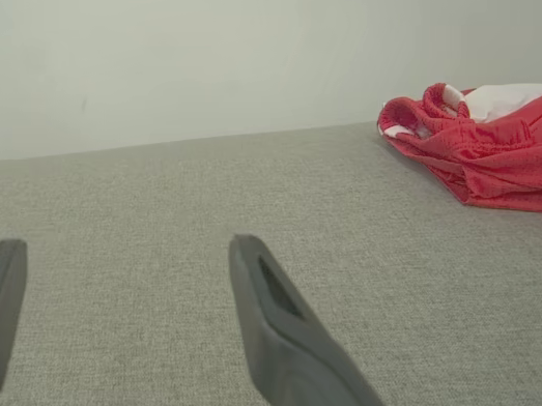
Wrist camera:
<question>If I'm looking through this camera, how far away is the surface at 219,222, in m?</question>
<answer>About 0.318 m from the camera.</answer>
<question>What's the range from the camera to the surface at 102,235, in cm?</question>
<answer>It's 30.3 cm away.</answer>
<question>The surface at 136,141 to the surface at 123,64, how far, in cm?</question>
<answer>That's roughly 9.5 cm.</answer>
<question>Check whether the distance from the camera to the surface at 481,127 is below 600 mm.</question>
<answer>yes</answer>
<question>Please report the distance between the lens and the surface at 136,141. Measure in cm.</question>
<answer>Approximately 62.7 cm.</answer>
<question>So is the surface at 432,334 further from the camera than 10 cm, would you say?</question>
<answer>yes</answer>
